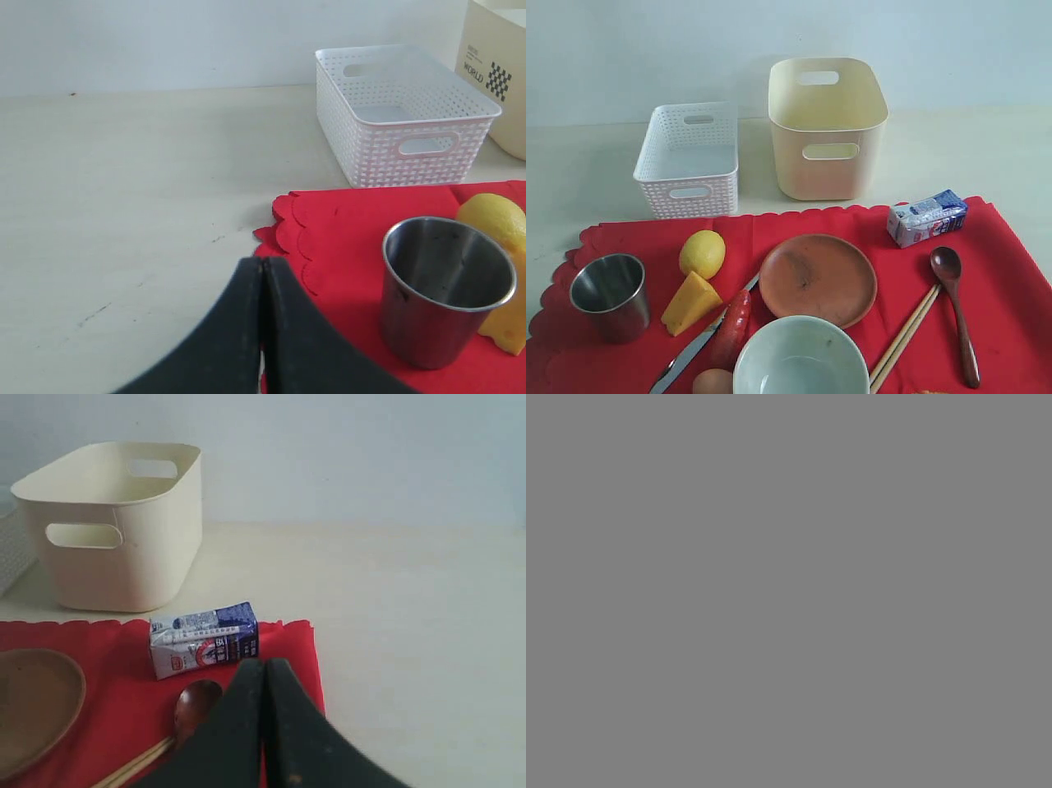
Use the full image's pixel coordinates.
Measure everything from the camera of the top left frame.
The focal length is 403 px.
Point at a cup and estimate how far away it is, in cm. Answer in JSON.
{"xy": [443, 287], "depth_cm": 29.7}
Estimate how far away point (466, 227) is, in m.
0.28
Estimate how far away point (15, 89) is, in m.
0.65
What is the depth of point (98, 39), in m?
0.61
